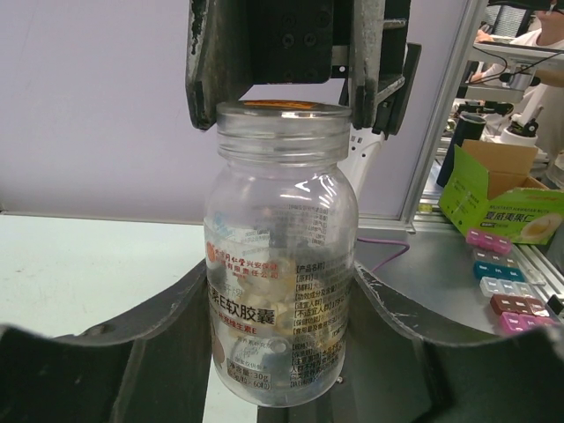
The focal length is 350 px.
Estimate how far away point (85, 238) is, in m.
0.738
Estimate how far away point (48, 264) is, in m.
0.665
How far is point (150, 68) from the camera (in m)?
0.670
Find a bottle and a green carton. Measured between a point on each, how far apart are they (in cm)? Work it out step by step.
Bottle: pixel (280, 220), depth: about 10.2 cm
Green carton: pixel (482, 175), depth: about 75.6 cm
Offset across the image: about 44.7 cm
Depth offset = 75.6 - 10.2 = 65.4 cm
Distance = sqrt(offset across the image^2 + depth offset^2) = sqrt(44.7^2 + 65.4^2) = 79.2 cm
